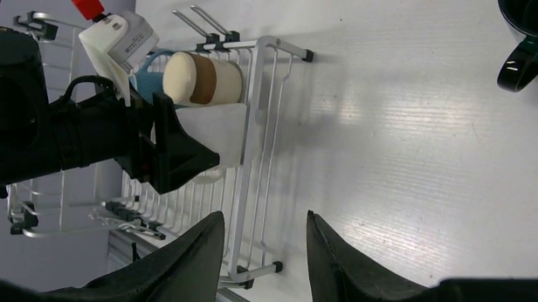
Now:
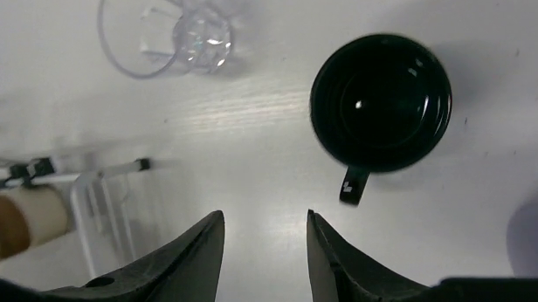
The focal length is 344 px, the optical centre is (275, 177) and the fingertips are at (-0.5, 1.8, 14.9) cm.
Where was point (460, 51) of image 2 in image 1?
out of view
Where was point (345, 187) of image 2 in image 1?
[509, 65]
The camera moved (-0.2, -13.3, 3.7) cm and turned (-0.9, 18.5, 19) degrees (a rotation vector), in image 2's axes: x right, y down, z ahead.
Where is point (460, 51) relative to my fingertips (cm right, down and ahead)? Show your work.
Same point in image 1: out of view, so can't triangulate
Depth by eye ≈ 26.9 cm
Right of the camera ≈ 14.7 cm
Down from the camera ≈ -10.0 cm
From the fingertips = (right, down, depth) - fingertips = (14.7, -10.0, 26.9) - (-0.5, 1.8, 14.9) = (15.2, -11.8, 12.0) cm
Is that point where the fingertips would close? no
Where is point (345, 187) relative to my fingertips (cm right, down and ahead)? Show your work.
Same point in image 1: (509, 65)
Lens distortion: small
Without the rotation = (509, 65) rotated by (0.9, -18.5, -19) degrees = (333, 29)
Shift in y = 29 - 187 = -158 px
Pixels from centre = 29 - 177 = -148 px
Depth = (focal length · move down - pixels from centre · move ahead) / shift = (344 · (-13.3) - (-148) · 3.7) / (-158) = (-4575.2 - (-547.6)) / (-158) = -4027.6 / (-158) = 25.5 cm
Right of the camera = (x - centre x) · depth / focal length = (345 - 275) · 25.5 / 344 = 5.2 cm
Down from the camera = (y - centre y) · depth / focal length = (187 - 177) · 25.5 / 344 = 0.7 cm
From the fingertips = (right, down, depth) - fingertips = (5.2, 0.7, 25.5) - (-0.5, 1.8, 14.9) = (5.7, -1.1, 10.6) cm
Is that point where the fingertips would close? no
